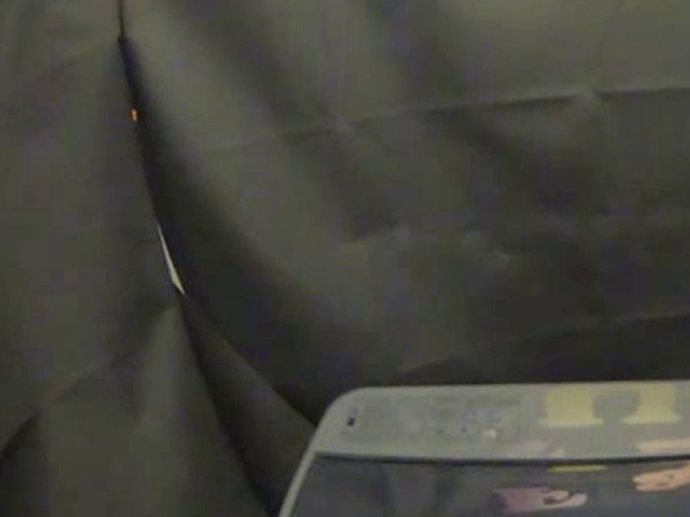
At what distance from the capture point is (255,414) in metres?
0.807

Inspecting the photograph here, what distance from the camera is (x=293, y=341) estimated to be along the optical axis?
806 millimetres

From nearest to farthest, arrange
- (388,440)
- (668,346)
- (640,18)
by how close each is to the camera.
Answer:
1. (388,440)
2. (640,18)
3. (668,346)

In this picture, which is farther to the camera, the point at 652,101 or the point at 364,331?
the point at 364,331

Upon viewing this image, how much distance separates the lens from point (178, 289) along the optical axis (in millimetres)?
738

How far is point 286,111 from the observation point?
27.59 inches

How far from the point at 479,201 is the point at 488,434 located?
0.451m

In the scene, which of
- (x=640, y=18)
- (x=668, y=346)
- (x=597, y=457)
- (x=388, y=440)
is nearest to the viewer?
(x=597, y=457)

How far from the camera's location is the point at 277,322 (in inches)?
31.28

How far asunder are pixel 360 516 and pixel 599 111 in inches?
24.15

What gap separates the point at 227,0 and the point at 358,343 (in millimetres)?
550

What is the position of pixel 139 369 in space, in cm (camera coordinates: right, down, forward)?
(-27.0, 13.9, 66.4)

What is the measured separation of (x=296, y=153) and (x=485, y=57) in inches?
10.67

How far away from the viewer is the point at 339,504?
34.6cm

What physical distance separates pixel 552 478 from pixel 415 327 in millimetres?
487

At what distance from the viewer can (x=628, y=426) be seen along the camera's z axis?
320mm

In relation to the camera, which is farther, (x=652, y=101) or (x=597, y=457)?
(x=652, y=101)

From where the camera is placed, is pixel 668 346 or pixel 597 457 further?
pixel 668 346

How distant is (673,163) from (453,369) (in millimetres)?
462

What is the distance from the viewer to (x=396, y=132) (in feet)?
2.342

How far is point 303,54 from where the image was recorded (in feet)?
2.215

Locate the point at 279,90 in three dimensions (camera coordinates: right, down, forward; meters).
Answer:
(-0.100, -0.234, 0.691)

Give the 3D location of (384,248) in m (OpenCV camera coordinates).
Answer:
(0.053, -0.015, 0.759)
